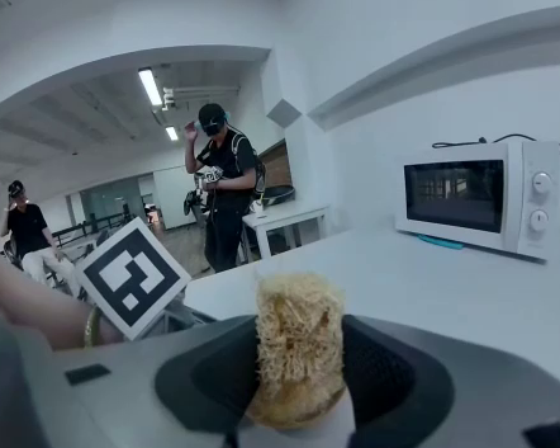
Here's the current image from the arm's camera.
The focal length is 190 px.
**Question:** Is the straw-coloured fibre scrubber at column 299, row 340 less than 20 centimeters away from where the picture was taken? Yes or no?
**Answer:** Yes

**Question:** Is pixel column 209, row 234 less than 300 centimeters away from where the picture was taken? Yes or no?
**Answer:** Yes

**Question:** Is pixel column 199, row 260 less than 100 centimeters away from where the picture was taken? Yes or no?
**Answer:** No

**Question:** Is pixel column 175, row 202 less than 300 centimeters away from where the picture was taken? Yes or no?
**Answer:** No

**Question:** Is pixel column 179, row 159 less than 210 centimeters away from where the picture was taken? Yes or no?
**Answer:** No

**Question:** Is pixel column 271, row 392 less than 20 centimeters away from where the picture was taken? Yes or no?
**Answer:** Yes

